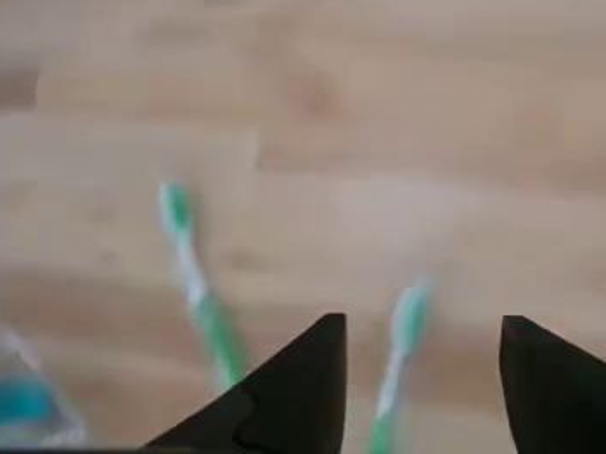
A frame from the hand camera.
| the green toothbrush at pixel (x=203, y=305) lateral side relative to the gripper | Left. |
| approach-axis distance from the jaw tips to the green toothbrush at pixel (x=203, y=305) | 17 centimetres. |
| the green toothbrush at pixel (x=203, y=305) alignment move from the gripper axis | 10 centimetres to the left, 8 centimetres down. |
